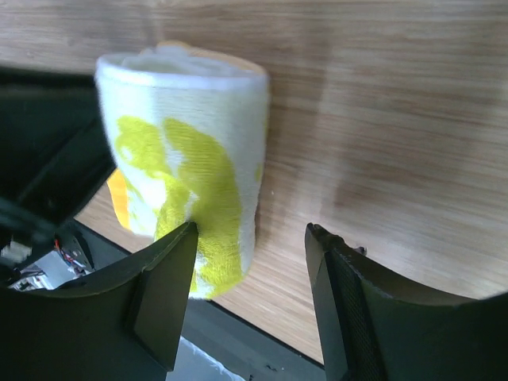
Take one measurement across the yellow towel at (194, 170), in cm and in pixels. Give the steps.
True size ≈ 6.6 cm
Edges: (116, 164), (262, 176)
Size in pixels = √((262 − 116)² + (176 − 164)²) = 146 px
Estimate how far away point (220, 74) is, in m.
0.12
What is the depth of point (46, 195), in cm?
14.6
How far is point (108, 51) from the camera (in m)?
0.19
